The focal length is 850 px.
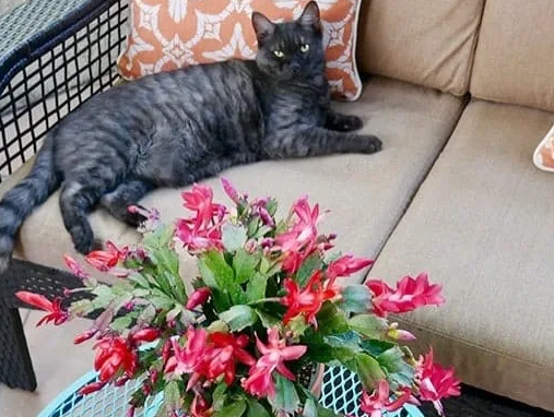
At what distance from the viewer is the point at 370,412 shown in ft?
2.80

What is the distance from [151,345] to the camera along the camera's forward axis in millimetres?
916

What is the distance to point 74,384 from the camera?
121cm

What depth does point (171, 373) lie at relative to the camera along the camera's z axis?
0.84 meters

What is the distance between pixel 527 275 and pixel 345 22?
0.64 metres

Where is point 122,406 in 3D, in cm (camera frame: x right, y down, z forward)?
(-22, 28, 120)

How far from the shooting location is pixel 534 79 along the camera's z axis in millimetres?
1648

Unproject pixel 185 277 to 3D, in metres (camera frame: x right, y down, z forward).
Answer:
(-0.15, 0.11, 1.37)

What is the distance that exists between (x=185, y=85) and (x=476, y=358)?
767 mm

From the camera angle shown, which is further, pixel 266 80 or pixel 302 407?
pixel 266 80

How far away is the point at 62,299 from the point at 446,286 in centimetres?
68

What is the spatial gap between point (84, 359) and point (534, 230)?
953 millimetres

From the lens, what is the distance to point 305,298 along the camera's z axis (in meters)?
0.81

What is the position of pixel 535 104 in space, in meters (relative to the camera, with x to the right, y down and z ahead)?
(0.51, -0.21, 1.69)

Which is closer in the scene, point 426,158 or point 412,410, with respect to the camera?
point 412,410

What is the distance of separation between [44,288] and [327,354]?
0.79 metres

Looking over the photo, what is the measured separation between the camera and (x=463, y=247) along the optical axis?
4.47 feet

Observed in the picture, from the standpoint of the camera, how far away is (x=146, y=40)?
67.7 inches

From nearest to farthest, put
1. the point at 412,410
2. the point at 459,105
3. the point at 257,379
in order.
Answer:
the point at 257,379 < the point at 412,410 < the point at 459,105

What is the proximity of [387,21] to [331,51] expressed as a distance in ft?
0.42

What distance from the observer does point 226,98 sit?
1.65 metres

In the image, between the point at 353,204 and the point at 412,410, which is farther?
the point at 353,204

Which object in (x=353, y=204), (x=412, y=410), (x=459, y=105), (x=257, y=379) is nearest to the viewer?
(x=257, y=379)
